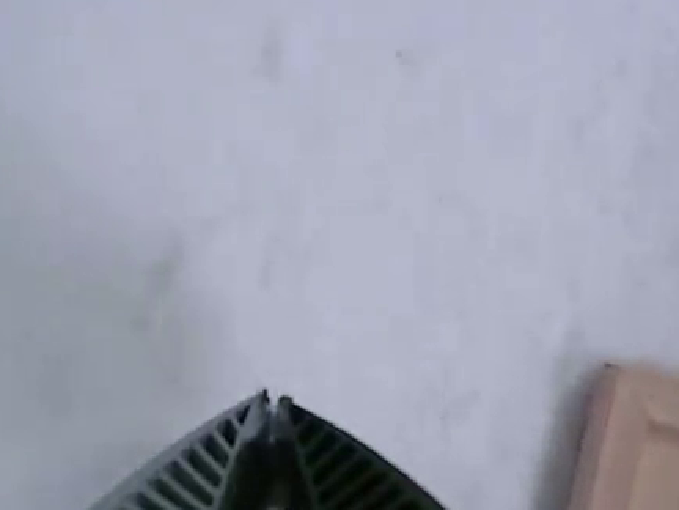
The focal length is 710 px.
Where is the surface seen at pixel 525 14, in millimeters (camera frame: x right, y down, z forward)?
(37, -48, 148)

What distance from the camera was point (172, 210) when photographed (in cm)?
14.4

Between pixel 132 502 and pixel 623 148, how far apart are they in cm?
11.6

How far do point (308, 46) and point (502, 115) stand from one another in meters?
0.04

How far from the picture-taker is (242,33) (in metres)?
0.14

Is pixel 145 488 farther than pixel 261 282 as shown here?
No

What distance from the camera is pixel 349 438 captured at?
0.12m

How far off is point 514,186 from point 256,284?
0.06m

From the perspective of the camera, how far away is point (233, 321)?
0.14 meters

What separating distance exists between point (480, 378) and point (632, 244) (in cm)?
4.1

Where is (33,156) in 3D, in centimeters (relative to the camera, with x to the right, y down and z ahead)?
(-6.1, -2.0, 14.1)

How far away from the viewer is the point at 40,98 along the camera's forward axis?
141 mm

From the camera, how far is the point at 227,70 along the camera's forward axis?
0.470 ft

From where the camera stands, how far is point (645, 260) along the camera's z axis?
0.15m

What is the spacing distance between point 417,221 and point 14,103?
84mm

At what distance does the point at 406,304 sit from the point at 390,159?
0.098ft

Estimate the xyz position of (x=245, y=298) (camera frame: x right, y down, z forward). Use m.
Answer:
(-0.019, 0.009, 0.145)

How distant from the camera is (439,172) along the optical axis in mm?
148

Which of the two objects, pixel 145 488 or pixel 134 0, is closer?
pixel 145 488

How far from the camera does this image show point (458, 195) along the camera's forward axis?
14.8cm

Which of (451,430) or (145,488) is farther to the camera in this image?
(451,430)
